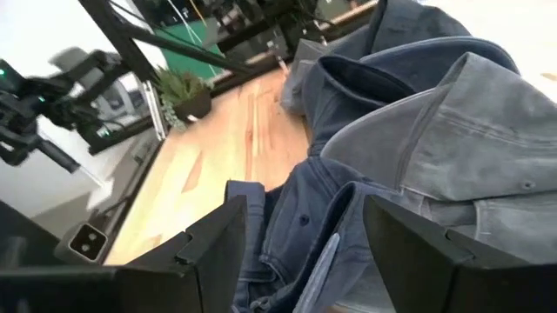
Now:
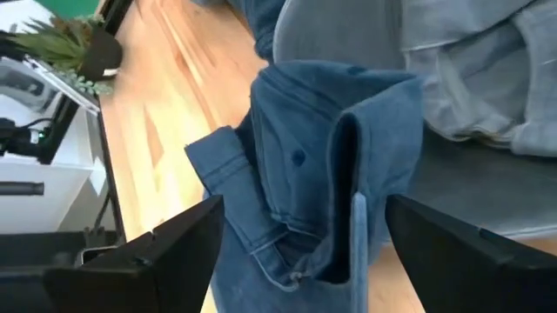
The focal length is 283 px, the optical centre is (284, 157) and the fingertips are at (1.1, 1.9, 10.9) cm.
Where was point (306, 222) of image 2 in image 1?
[285, 267]
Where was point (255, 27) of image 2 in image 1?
[315, 137]
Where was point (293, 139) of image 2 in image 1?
[307, 207]
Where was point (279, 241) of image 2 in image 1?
[253, 283]
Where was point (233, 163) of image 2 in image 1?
[254, 208]
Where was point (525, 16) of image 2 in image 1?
[481, 203]
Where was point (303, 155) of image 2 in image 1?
[308, 220]
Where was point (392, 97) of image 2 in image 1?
[381, 193]
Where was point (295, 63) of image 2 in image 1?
[332, 161]
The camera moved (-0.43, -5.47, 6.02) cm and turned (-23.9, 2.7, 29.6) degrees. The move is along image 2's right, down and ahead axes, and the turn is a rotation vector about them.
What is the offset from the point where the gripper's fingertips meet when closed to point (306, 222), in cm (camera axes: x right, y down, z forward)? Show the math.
In image 1: (285, 267)
Lens distortion: small
Corrected for the turn = (285, 267) rotated by (23.9, -2.7, -29.6) degrees = (294, 138)
Shift in y = 138 - 222 = -84 px
Pixels from centre = 138 - 157 = -19 px
Depth = (focal length * move down - pixels from centre * move ahead) / shift = (283 * (-5.47) - (-19) * 6.02) / (-84) = (-1548.01 - (-114.38)) / (-84) = -1433.63 / (-84) = 17.1 cm
Right of the camera = (x - centre x) * depth / focal length = (306 - 284) * 17.1 / 283 = 1.3 cm
Down from the camera = (y - centre y) * depth / focal length = (222 - 157) * 17.1 / 283 = 3.9 cm
From the fingertips = (right, down, depth) - fingertips = (1.3, 3.9, 17.1) - (1.1, 1.9, 10.9) = (0.2, 2.0, 6.2) cm
Between the fingers? no
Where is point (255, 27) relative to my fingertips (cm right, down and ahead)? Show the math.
In image 1: (315, 137)
Lens distortion: small
Corrected for the turn = (315, 137) rotated by (23.9, -2.7, -29.6) degrees = (257, 1)
Shift in y = 1 - 27 = -26 px
Pixels from centre = 1 - 157 = -156 px
Depth = (focal length * move down - pixels from centre * move ahead) / shift = (283 * (-5.47) - (-156) * 6.02) / (-26) = (-1548.01 - (-939.12)) / (-26) = -608.89 / (-26) = 23.4 cm
Right of the camera = (x - centre x) * depth / focal length = (255 - 284) * 23.4 / 283 = -2.4 cm
Down from the camera = (y - centre y) * depth / focal length = (27 - 157) * 23.4 / 283 = -10.7 cm
From the fingertips = (right, down, depth) - fingertips = (-2.4, -10.7, 23.4) - (1.1, 1.9, 10.9) = (-3.5, -12.6, 12.5) cm
Between the fingers? no
